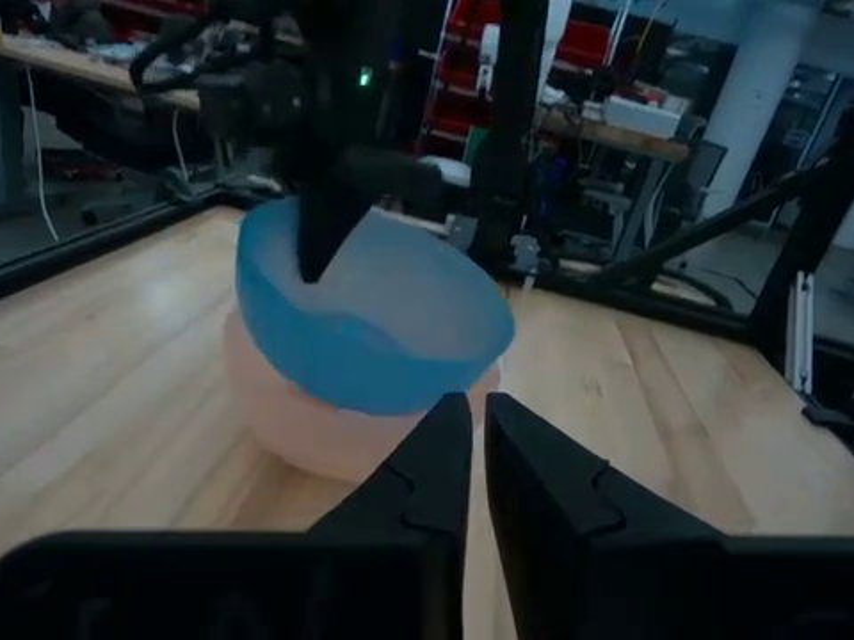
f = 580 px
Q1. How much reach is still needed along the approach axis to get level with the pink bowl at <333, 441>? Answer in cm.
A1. 18.4

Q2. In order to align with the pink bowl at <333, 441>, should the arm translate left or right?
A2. left

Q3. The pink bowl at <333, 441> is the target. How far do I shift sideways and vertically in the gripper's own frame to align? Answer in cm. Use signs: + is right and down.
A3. [-6.5, 11.6]

